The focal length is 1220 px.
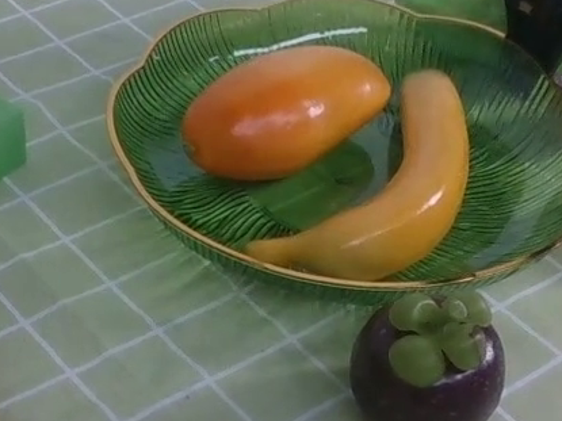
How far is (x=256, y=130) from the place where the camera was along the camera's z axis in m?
0.607

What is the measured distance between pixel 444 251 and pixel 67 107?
240 millimetres

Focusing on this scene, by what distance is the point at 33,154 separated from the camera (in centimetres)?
67.3

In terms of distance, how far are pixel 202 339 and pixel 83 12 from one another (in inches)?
12.16

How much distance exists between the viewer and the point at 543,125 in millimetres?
675

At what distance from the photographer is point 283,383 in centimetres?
55.5

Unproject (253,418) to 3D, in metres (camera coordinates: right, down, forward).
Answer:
(-0.012, 0.092, 0.535)

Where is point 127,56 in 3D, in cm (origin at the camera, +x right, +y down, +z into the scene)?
(-9.4, -9.5, 75.8)

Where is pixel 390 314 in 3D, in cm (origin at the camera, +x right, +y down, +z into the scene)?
(4.5, 4.3, 50.5)

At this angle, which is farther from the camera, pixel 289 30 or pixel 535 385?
pixel 289 30

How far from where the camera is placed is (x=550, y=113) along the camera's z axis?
2.218 feet

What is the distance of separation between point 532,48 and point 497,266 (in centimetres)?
15.0

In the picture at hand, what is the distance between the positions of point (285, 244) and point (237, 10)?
0.190 m

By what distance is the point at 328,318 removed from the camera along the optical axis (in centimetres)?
59.3

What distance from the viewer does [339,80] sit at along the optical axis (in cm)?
62.9

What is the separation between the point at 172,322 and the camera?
1.895ft

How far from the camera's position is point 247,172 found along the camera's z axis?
0.619 metres

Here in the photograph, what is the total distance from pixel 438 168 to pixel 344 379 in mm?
114

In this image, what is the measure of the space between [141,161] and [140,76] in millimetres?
51
